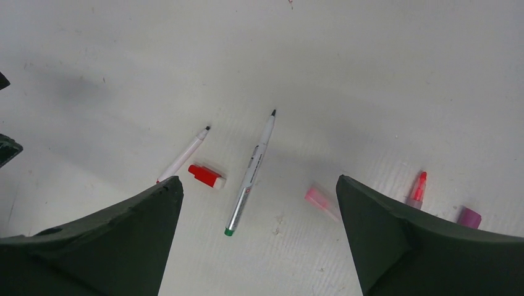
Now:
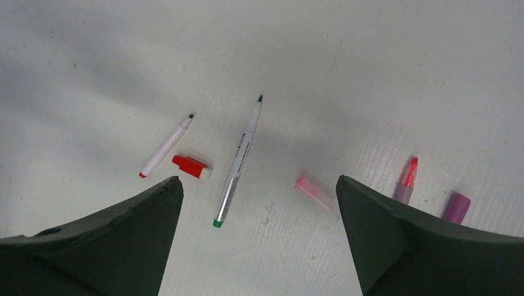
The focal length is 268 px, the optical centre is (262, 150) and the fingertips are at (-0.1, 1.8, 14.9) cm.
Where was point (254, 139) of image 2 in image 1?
[266, 151]
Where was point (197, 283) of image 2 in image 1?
[206, 292]
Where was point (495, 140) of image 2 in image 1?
[504, 156]
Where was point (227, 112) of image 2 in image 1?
[241, 125]
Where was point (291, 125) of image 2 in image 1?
[302, 138]
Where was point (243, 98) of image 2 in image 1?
[257, 113]
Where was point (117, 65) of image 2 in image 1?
[142, 81]
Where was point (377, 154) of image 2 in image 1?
[386, 168]
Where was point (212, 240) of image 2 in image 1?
[223, 248]
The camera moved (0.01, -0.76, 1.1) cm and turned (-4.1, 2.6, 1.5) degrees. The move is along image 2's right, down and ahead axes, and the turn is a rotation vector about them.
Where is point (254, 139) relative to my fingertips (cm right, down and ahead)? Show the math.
Same point in image 1: (266, 151)
Lens distortion: small
Without the rotation = (266, 151) rotated by (4.1, -2.6, -1.5) degrees = (254, 132)
Disparity in y = 132 - 139 = -7 px, too small to triangulate
Depth by eye ≈ 25.6 cm
Right of the camera = (x - centre x) · depth / focal length = (254 - 262) · 25.6 / 268 = -0.8 cm
Down from the camera = (y - centre y) · depth / focal length = (139 - 150) · 25.6 / 268 = -1.1 cm
From the fingertips = (right, down, depth) - fingertips = (-0.8, -1.1, 25.6) - (-0.1, 1.8, 14.9) = (-0.7, -2.9, 10.7) cm
Is that point where the fingertips would close? no
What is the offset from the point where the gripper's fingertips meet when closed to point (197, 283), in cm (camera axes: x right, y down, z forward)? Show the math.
Same point in image 1: (206, 292)
Lens distortion: small
Without the rotation = (206, 292) rotated by (4.1, -2.6, -1.5) degrees = (199, 271)
Disparity in y = 271 - 283 = -12 px
Pixels from centre = 271 - 150 = 121 px
Depth = (focal length · move down - pixels from centre · move ahead) / disparity = (268 · (-0.76) - 121 · 1.1) / (-12) = (-203.68 - 133.1) / (-12) = -336.78 / (-12) = 28.1 cm
Right of the camera ≈ -6.9 cm
Down from the camera ≈ 14.2 cm
From the fingertips = (right, down, depth) - fingertips = (-6.9, 14.2, 28.1) - (-0.1, 1.8, 14.9) = (-6.8, 12.4, 13.2) cm
Is that point where the fingertips would close? no
